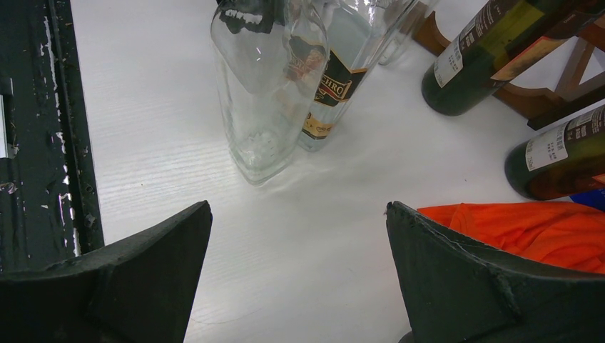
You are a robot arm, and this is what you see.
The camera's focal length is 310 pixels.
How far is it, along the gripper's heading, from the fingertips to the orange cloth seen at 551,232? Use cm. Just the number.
7.2

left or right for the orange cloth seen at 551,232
right

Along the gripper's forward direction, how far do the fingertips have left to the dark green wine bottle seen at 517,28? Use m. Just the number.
0.180

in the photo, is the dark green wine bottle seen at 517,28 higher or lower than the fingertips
higher

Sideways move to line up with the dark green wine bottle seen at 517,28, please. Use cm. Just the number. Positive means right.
18.7

